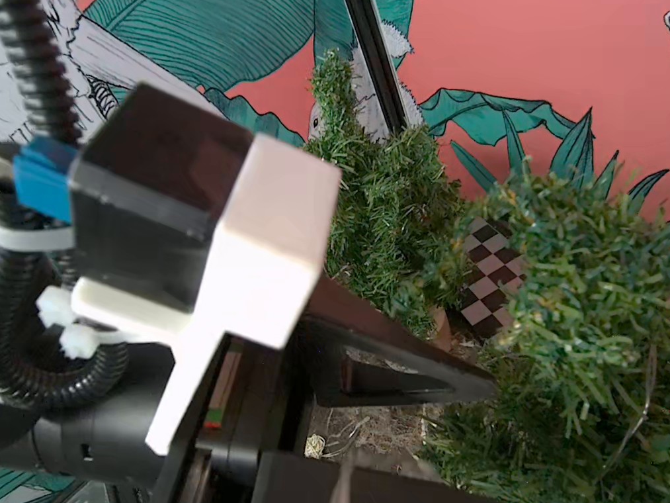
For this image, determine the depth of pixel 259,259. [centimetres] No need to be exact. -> Around 8 centimetres.
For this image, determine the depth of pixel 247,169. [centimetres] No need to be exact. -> Around 9 centimetres.
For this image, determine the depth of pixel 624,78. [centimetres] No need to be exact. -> Around 53 centimetres.
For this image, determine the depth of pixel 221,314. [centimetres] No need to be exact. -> Around 9 centimetres.
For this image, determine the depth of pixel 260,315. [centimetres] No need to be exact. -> Around 9 centimetres.
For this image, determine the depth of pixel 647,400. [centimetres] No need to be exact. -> Around 19 centimetres.
